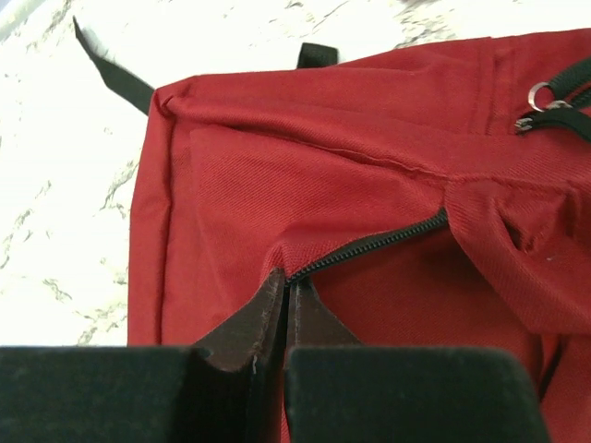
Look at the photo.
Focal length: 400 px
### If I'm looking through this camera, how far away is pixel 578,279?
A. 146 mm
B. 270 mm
A

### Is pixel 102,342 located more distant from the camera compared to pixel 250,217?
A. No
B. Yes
B

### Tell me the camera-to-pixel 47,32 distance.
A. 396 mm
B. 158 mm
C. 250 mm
A

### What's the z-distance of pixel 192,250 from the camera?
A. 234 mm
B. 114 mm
A

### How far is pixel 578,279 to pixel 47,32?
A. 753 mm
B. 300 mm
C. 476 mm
C

